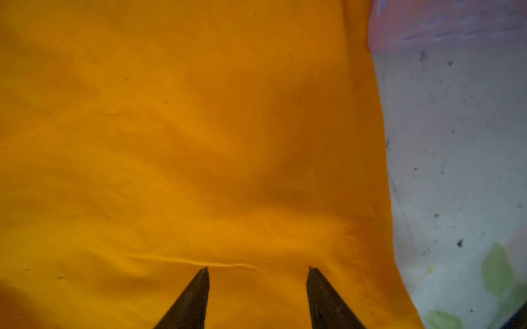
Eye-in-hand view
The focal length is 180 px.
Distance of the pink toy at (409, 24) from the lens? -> 8 cm
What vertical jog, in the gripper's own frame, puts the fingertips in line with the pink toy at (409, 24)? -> up 11 cm
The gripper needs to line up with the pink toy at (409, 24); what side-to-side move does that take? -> right 7 cm
